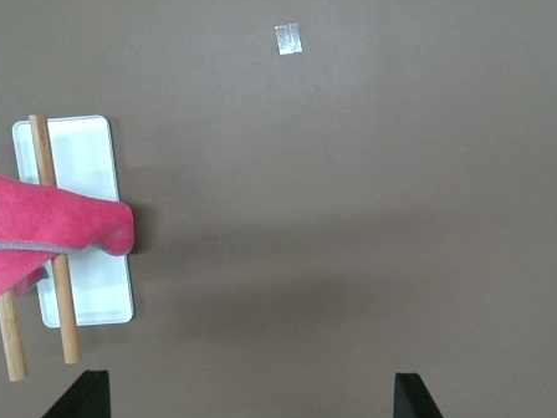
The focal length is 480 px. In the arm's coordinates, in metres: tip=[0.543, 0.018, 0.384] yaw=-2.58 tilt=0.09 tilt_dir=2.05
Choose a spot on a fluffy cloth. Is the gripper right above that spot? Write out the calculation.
Fluffy cloth: pixel (16, 224)
Going straight down, the gripper lands at: (278, 192)
Gap right in the image ≈ -0.224 m
Gap up in the image ≈ -0.001 m
Image right, in the arm's axes = (cos(yaw), sin(yaw)) = (cos(-2.58), sin(-2.58)) = (-0.846, -0.533)
Image up, in the arm's axes = (-sin(yaw), cos(yaw)) = (0.533, -0.846)
Move = gap right × image right + gap up × image up = -0.224 × (-0.846, -0.533) + (-0.001) × (0.533, -0.846) = (0.189, 0.120) m
New position = tip + move = (0.543, 0.018) + (0.189, 0.120) = (0.732, 0.138) m
Distance to move = √(0.189² + 0.120²) = 0.224 m
Lined up (within 0.02 m)? 0.224 ≥ 0.02, so no
